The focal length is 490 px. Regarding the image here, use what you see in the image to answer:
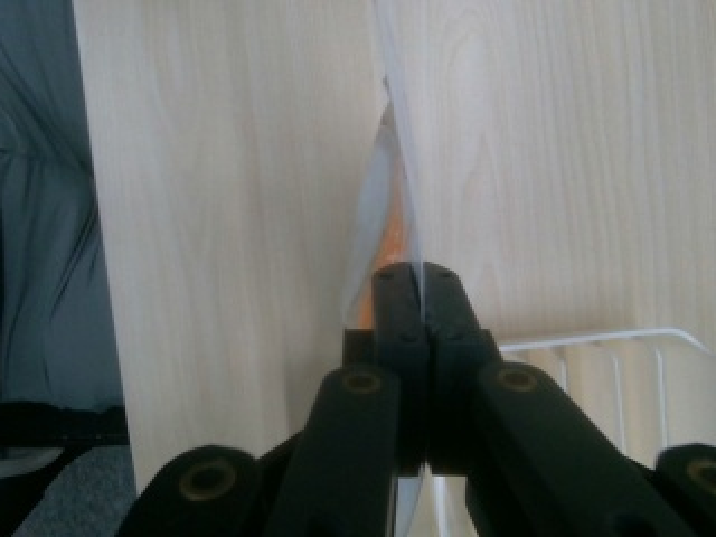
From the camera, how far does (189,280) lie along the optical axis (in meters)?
0.326

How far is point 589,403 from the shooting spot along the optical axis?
326mm

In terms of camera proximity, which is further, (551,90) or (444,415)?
(551,90)

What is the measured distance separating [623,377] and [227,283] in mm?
274

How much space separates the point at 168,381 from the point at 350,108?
219mm

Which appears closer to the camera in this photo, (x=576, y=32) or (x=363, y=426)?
(x=363, y=426)

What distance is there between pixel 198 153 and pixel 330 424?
0.292 metres

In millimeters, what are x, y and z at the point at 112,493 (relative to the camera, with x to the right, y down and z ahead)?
(-495, 456, 982)

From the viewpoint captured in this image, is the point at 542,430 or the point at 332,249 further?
the point at 332,249

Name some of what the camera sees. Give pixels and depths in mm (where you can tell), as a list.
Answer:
- tray (676, 379): 310 mm
- pouch (385, 202)

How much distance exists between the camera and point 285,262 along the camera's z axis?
1.065 ft

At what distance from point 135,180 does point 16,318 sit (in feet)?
0.586

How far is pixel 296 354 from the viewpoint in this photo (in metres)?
0.328

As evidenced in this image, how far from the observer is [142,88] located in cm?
31.6

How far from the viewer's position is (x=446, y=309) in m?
0.092

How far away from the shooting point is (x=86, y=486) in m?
0.978

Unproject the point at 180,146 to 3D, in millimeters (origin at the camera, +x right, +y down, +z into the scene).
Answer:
(-116, -80, 320)

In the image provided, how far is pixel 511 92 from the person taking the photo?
317 mm
